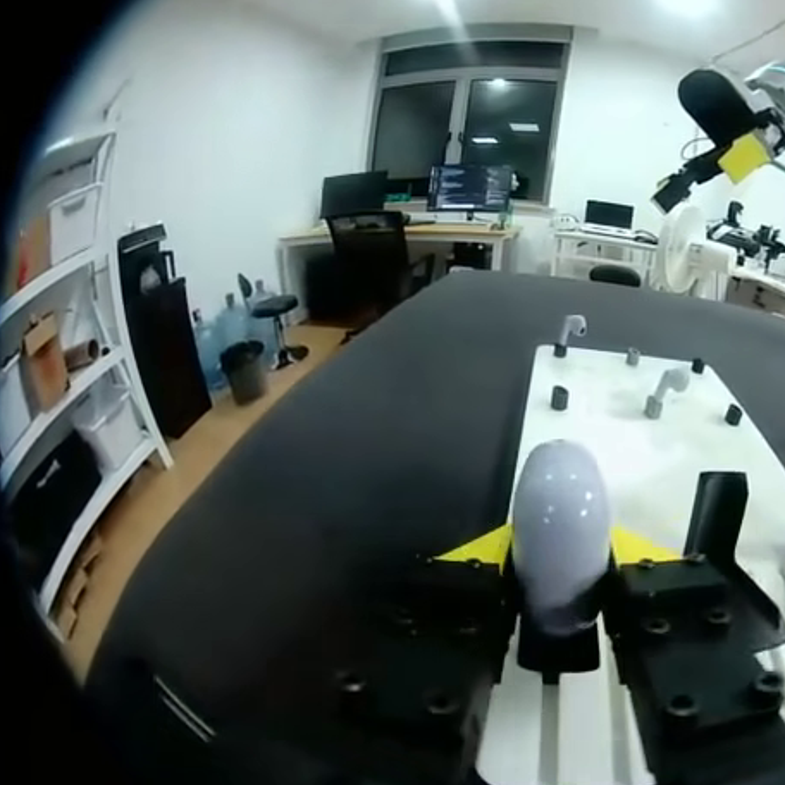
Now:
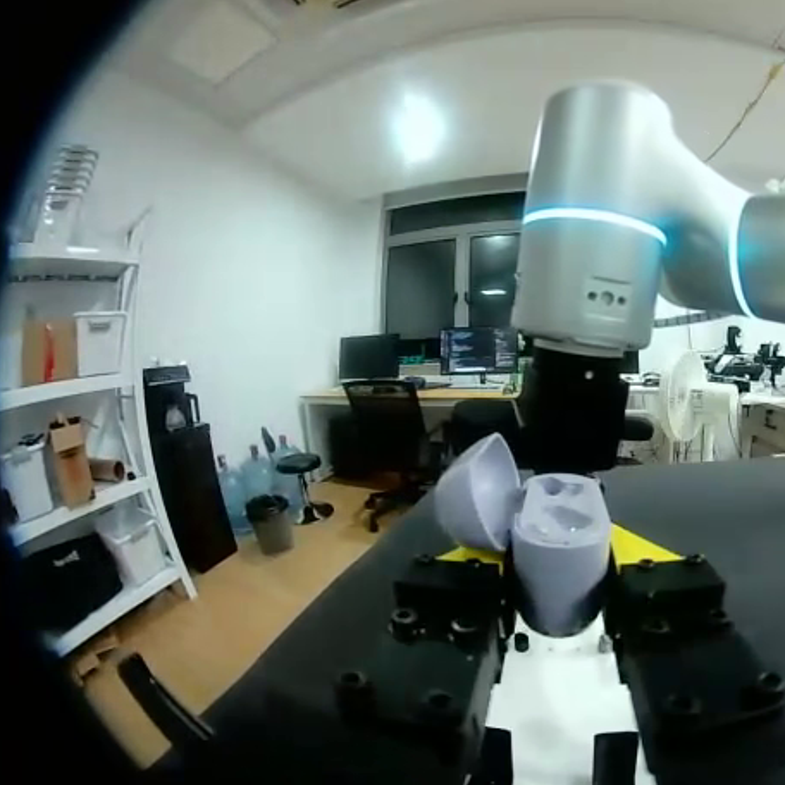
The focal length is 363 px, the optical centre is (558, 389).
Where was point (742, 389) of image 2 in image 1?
[736, 262]
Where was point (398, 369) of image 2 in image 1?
[383, 205]
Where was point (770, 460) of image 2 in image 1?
[769, 315]
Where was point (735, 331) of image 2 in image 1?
[737, 207]
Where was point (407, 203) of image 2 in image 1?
[406, 46]
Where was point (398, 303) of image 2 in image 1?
[388, 143]
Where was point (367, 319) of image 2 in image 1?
[354, 158]
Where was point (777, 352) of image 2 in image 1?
[776, 237]
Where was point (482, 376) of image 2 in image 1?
[470, 213]
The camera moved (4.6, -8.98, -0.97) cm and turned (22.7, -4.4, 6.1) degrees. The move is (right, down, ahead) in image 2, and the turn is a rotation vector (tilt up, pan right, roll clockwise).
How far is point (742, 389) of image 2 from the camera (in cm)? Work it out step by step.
In image 1: (736, 262)
Lens distortion: too large to triangulate
Depth ≈ 164.2 cm
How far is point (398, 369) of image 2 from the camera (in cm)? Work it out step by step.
In image 1: (383, 205)
Lens distortion: too large to triangulate
Depth ≈ 256.3 cm
